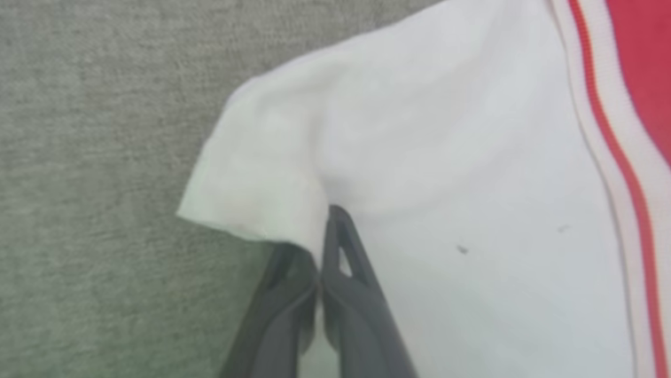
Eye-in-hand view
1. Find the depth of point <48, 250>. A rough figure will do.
0.09 m
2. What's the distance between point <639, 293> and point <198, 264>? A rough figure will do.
0.11 m
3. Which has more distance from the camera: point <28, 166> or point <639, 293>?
point <639, 293>
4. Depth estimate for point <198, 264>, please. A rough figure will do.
0.09 m
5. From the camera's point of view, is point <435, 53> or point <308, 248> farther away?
point <435, 53>
